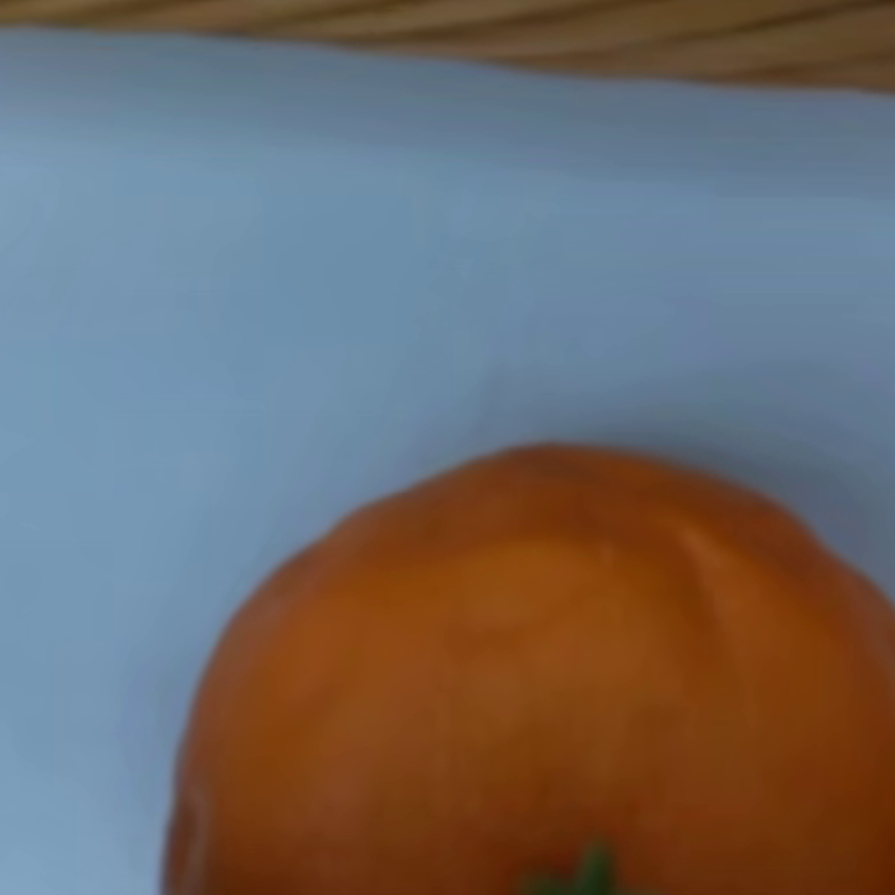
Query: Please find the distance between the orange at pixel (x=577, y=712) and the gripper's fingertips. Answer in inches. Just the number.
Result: 0.7
